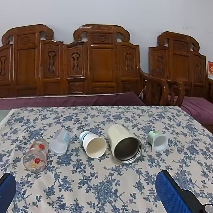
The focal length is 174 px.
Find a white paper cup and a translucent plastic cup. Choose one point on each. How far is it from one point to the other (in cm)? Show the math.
White paper cup: at (93, 144), depth ≈ 52.8 cm
Translucent plastic cup: at (60, 142), depth ≈ 54.3 cm
Gap in the image plane ≈ 10.3 cm
Depth gap = 54.3 − 52.8 = 1.5 cm
Straight-line distance = √(gap in the image plane² + depth gap²) = √(10.3² + 1.5²) = 10.4 cm
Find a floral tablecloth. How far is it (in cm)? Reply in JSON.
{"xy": [87, 203], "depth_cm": 38.0}
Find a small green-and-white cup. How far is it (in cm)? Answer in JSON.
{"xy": [158, 142], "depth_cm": 55.9}
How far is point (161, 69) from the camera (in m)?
1.528
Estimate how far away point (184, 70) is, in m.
1.515
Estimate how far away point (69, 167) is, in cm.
49.9
